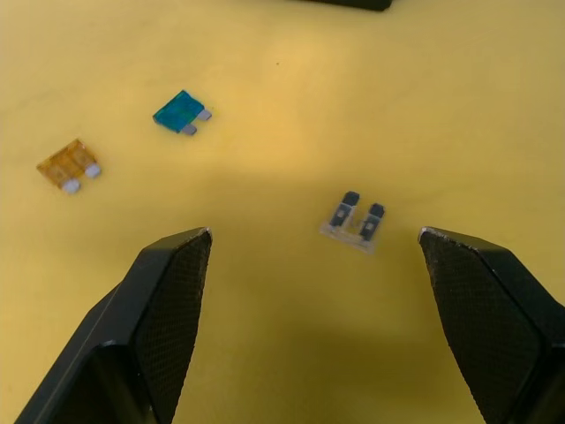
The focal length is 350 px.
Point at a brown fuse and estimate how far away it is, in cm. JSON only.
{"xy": [69, 164], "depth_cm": 13.6}
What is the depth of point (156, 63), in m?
0.17
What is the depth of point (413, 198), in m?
0.12
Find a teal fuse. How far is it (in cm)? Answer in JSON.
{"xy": [181, 113], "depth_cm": 14.5}
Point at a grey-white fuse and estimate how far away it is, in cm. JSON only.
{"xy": [356, 222], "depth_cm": 11.5}
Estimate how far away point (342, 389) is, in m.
0.08
